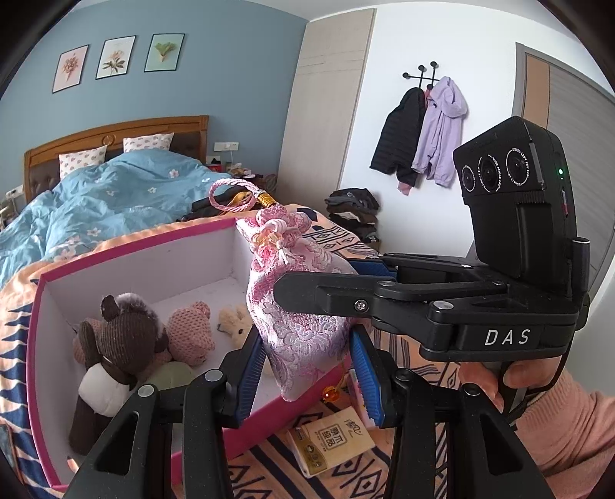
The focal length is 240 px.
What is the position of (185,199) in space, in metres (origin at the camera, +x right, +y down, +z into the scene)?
(-0.606, -0.351, 1.007)

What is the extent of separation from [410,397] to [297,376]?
0.200 ft

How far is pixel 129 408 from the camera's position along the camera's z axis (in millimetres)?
51

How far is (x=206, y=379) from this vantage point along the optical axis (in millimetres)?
72

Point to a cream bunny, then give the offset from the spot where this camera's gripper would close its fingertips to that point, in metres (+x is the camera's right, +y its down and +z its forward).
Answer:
[234,324], offset (-0.090, 0.030, 0.142)

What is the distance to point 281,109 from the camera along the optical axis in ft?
6.575

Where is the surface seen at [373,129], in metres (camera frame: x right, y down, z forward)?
(0.481, -1.068, 1.508)

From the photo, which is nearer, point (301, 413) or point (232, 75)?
point (301, 413)

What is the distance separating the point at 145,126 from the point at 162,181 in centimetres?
72.6

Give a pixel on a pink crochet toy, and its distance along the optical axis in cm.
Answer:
[191, 329], 20.8 cm

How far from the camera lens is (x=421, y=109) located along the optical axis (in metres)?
1.116

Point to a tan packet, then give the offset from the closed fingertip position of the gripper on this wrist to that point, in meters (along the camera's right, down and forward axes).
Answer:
(330, 438), offset (0.020, 0.123, 0.052)

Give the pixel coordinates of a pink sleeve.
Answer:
(568, 429)

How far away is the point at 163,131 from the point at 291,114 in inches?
49.85

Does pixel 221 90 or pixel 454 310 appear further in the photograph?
pixel 221 90

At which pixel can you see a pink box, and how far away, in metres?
[138, 262], 0.242 metres

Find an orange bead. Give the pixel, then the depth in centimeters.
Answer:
[330, 394], 23.8 centimeters

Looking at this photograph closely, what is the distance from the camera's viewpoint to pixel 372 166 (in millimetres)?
1582

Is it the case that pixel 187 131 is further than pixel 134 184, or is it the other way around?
pixel 187 131

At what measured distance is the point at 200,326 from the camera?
0.216 metres

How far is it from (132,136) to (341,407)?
216.1 cm

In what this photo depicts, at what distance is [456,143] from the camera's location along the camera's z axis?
1.053 metres

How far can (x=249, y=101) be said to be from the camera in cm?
177.2
